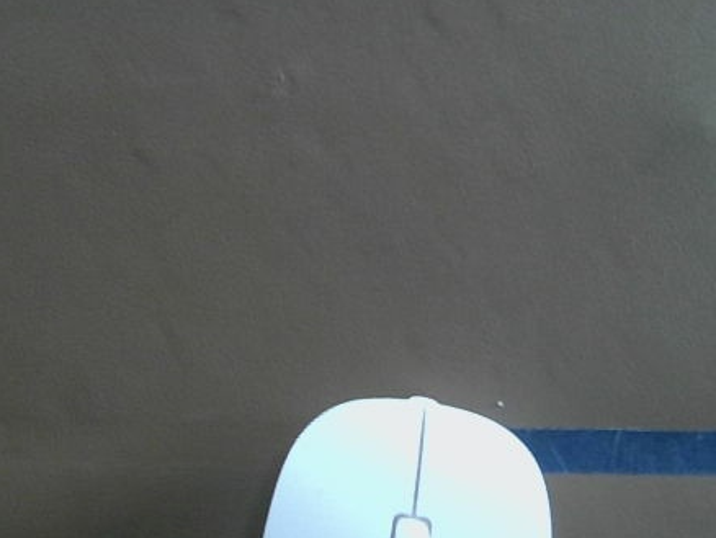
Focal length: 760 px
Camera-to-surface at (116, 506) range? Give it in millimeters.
Around 168 millimetres.

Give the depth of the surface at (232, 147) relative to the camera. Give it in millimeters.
Close to 160 millimetres.

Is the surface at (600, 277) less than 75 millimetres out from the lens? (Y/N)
N

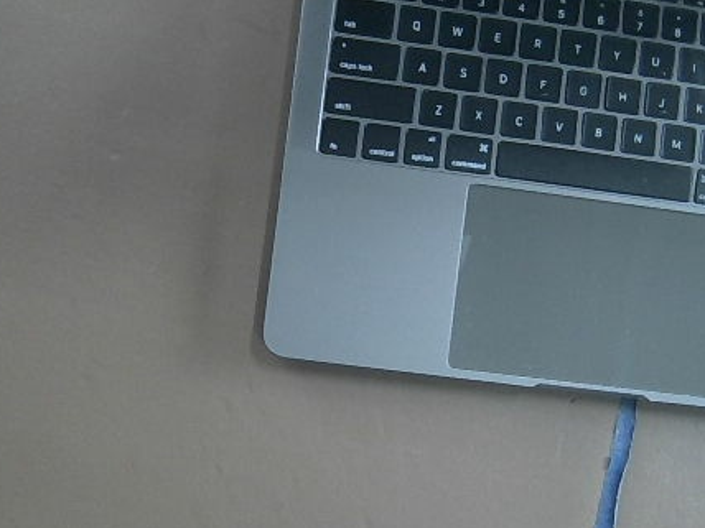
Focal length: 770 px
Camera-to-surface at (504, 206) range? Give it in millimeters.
Around 361 millimetres.

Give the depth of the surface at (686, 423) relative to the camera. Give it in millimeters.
Close to 366 millimetres.

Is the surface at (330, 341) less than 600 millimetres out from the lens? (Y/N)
Y

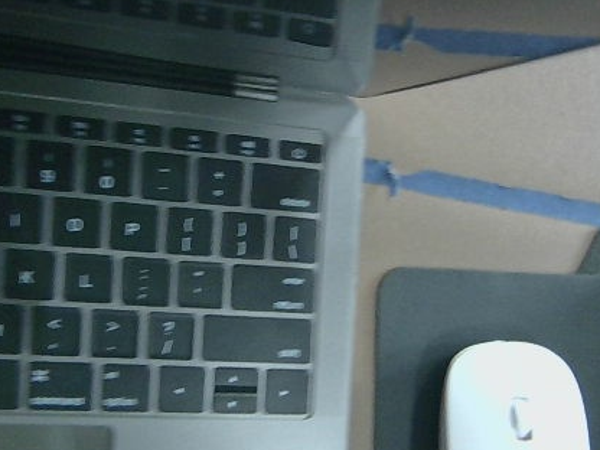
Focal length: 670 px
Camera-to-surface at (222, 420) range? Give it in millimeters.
Around 249 millimetres.

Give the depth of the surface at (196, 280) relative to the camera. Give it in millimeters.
Close to 246 millimetres.

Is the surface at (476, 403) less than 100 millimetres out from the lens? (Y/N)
N

